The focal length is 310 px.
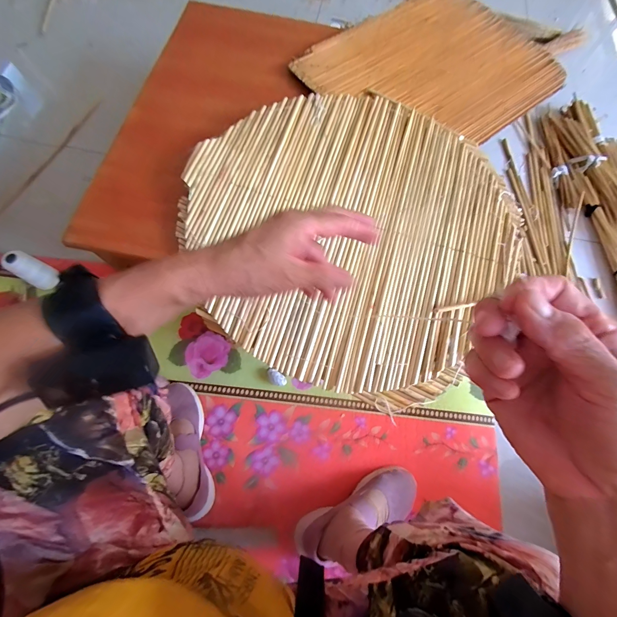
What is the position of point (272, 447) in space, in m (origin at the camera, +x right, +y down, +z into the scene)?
(-0.076, 0.293, 0.643)

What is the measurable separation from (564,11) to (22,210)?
196.8 centimetres

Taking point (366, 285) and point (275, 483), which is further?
point (275, 483)

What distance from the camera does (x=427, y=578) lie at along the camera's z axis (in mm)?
273

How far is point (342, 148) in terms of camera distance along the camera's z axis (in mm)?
573

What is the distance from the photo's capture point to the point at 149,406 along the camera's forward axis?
1.250 ft

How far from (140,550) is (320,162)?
61.3cm

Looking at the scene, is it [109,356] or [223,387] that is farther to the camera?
[223,387]

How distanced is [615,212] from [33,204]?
61.02 inches

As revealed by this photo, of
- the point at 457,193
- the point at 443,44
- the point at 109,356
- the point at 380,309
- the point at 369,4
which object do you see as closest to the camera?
the point at 109,356

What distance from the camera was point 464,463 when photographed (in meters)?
0.635

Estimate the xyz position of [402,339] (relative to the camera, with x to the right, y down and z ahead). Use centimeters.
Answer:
(14.8, 4.9, 48.3)

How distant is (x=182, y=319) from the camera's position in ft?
2.328

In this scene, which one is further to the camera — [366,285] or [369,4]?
[369,4]

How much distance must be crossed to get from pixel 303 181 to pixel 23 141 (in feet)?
3.030

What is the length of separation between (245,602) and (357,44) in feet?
3.235

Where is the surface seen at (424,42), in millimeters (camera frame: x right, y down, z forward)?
(272, -624, 716)

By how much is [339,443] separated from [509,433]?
0.506 meters

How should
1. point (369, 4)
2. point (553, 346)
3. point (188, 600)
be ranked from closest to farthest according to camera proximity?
point (553, 346)
point (188, 600)
point (369, 4)

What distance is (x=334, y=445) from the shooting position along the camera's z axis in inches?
25.42

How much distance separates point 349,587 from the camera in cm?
33.0

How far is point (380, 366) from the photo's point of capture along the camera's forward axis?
0.470 metres

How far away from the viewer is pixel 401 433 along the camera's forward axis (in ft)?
2.155
